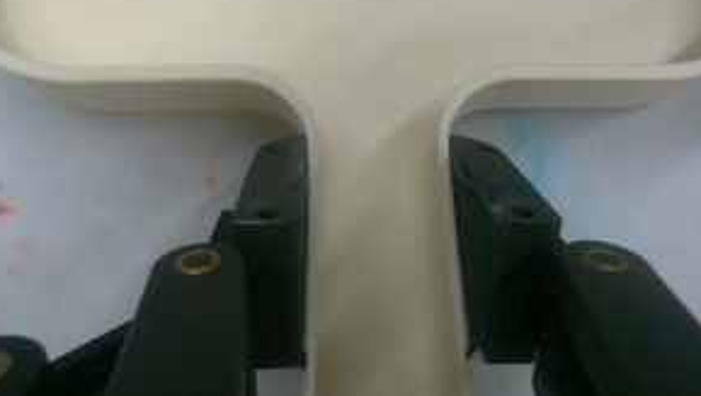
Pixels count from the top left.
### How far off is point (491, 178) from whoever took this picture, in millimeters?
~85 mm

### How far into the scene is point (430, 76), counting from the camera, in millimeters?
~113 mm

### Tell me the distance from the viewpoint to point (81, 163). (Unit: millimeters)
~116 mm

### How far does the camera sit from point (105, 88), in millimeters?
~94 mm

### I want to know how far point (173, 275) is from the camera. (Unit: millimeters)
~68 mm

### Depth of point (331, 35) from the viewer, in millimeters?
~115 mm

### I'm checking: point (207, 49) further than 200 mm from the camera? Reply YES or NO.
NO

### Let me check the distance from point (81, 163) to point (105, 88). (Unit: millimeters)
~29 mm

